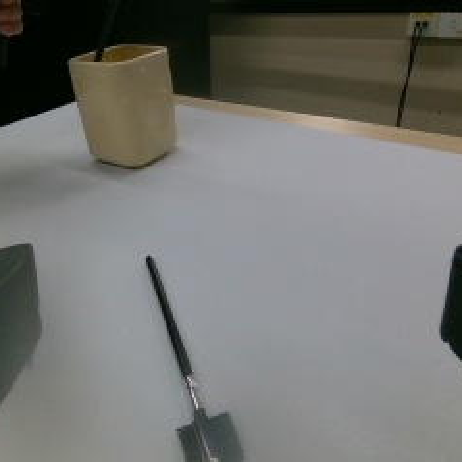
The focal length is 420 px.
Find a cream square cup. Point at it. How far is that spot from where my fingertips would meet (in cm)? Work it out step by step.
Where the fingertips would meet: pixel (234, 254), depth ≈ 11.2 cm
Cream square cup: pixel (124, 85), depth ≈ 39.4 cm
Forward = object depth − fingertip depth = 39.4 − 11.2 = 28.2 cm
Right of the fingertips ≈ -8.2 cm
Down from the fingertips ≈ -14.3 cm
Distance = √(forward² + right² + down²) = √(28.2² + (-8.2)² + (-14.3)²) = 32.7 cm
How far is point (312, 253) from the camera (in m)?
0.297
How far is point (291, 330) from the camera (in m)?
0.239
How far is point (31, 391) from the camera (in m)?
0.220
